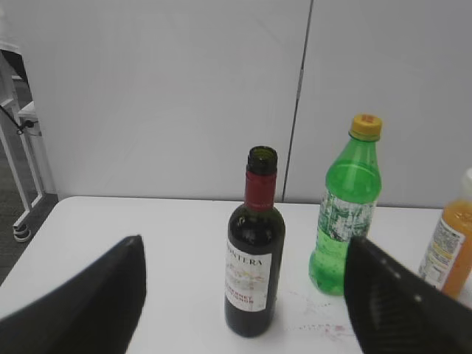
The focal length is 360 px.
Is the breadth of the wine bottle at (256, 226) smaller than 11 cm? Yes or no? Answer: yes
please estimate depth for the wine bottle at (256, 226)
Answer in cm. Answer in a sentence. Answer: It's roughly 35.1 cm from the lens.
depth from camera for the bottle label at (248, 271)
Answer in cm. Tell me briefly. Answer: 37.0 cm.
The green plastic bottle at (352, 177) is how far from the camera, in cm? Tell me briefly. Answer: Roughly 40.5 cm from the viewpoint.
